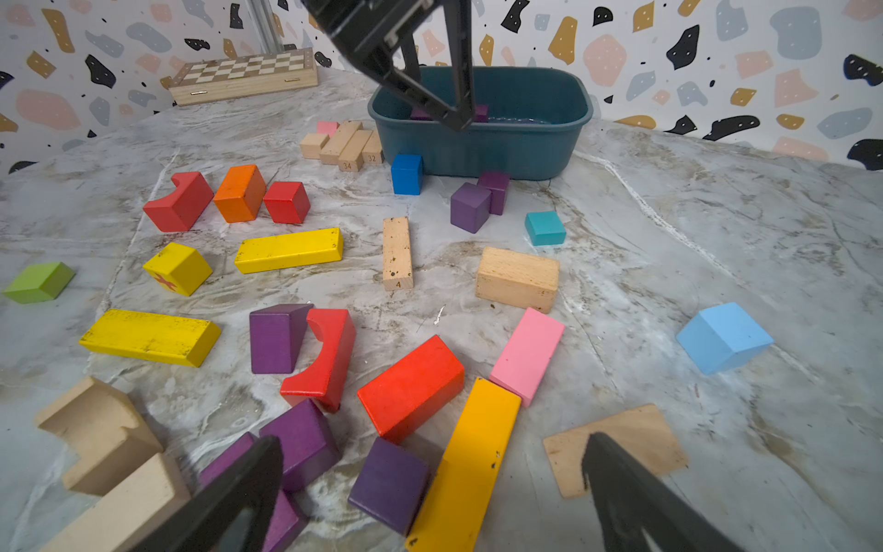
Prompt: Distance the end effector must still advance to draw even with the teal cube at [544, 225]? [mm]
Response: Roughly 214 mm ahead of the tips.

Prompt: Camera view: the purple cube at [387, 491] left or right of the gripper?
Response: Left, I think.

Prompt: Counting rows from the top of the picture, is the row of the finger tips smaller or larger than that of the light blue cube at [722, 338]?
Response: The row number is larger for the finger tips.

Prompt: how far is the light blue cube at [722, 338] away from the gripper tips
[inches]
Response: The gap is 7.9 in.

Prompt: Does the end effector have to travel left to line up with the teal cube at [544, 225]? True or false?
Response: False.

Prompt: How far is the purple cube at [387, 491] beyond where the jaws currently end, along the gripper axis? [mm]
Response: The purple cube at [387, 491] is 26 mm ahead.

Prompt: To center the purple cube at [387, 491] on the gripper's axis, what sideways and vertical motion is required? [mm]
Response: In the gripper's own frame, pointing the fingers straight at the purple cube at [387, 491] calls for a shift of 23 mm left and 65 mm down.

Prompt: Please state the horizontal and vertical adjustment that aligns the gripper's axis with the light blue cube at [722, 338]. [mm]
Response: The gripper should go 176 mm right and 31 mm down.

